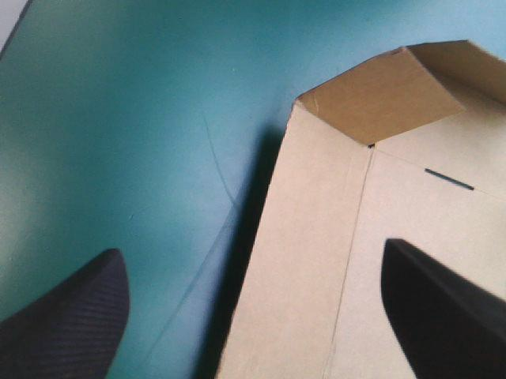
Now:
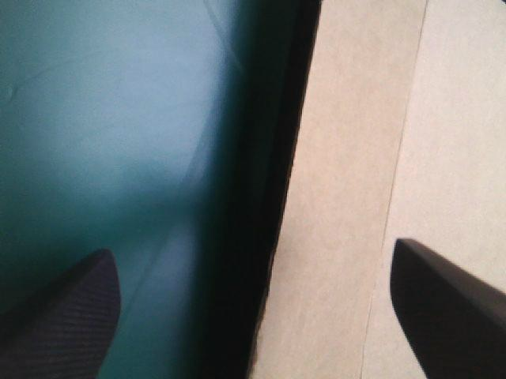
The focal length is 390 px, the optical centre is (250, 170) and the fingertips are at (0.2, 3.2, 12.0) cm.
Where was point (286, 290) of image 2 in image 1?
[243, 340]
